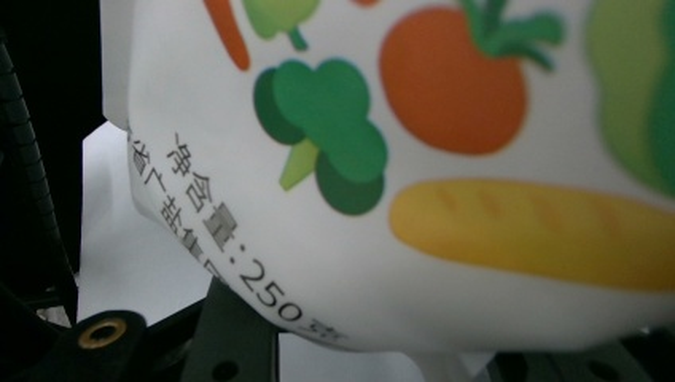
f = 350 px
When you look at this picture and think about how far things are from the camera, which would you say is nearer, the surface at x=110, y=300 or the surface at x=89, y=327?
Answer: The surface at x=89, y=327.
camera to the surface at x=327, y=365 distance pls
Answer: 0.109 m.
Quick check: how far is the surface at x=109, y=293 from the surface at x=89, y=327?
Answer: 0.129 m.
Which lies at the greater depth: the surface at x=109, y=293 or the surface at x=105, y=223?
Answer: The surface at x=105, y=223.
What's the camera depth reading for the surface at x=102, y=307?
Answer: 0.172 m.
In this photo, does the surface at x=153, y=303 lie less than 0.081 m from the point the shot was taken from?
Answer: No.
